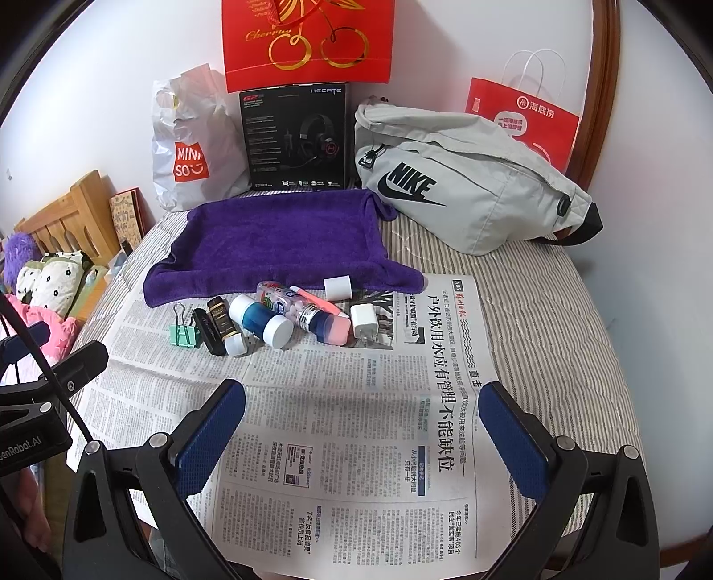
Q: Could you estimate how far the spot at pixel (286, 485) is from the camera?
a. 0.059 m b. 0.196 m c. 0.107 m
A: b.
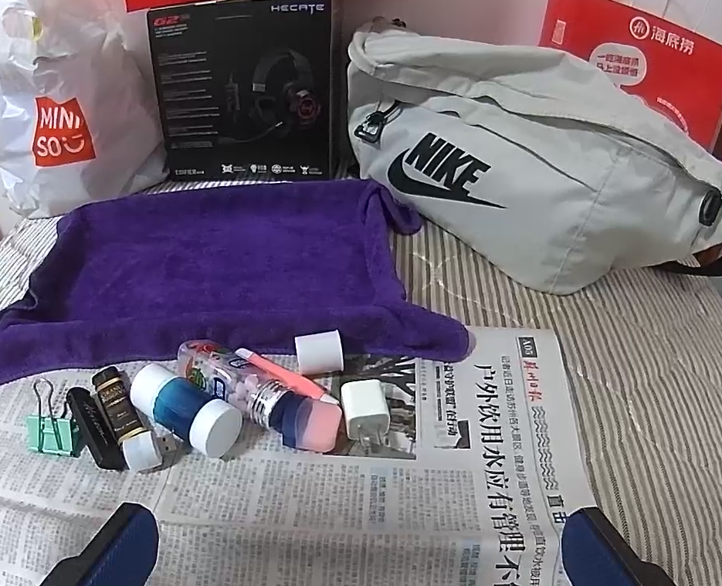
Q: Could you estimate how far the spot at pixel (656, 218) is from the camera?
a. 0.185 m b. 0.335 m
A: b.
